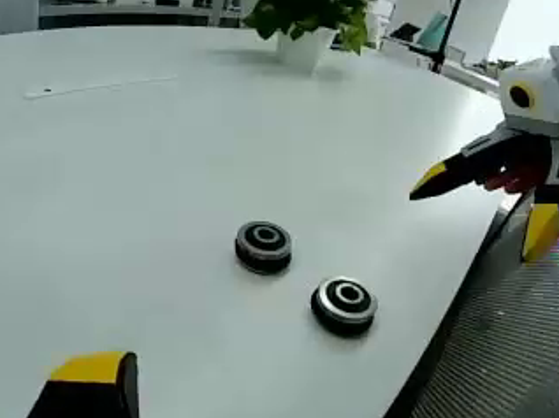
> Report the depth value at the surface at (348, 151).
53.5 centimeters
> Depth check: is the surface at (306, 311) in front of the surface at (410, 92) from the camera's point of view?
Yes
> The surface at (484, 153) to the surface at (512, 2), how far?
565.7 centimeters
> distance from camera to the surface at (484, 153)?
31.1 centimeters
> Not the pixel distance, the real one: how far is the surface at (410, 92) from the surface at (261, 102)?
66.4 centimeters
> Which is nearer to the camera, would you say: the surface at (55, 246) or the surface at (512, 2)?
The surface at (55, 246)
